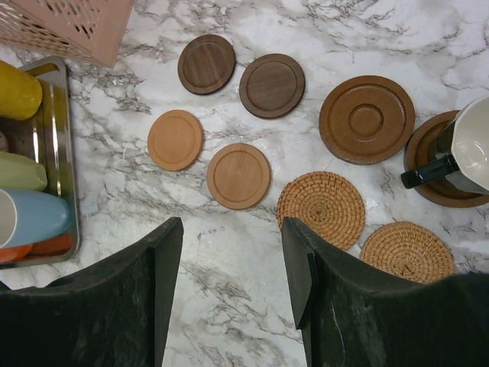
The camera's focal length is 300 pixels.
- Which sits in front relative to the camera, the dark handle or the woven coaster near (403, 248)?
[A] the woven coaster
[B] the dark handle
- [B]
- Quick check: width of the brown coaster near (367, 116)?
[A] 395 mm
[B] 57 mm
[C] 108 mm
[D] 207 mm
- [C]
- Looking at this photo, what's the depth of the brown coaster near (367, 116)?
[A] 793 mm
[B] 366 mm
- [B]
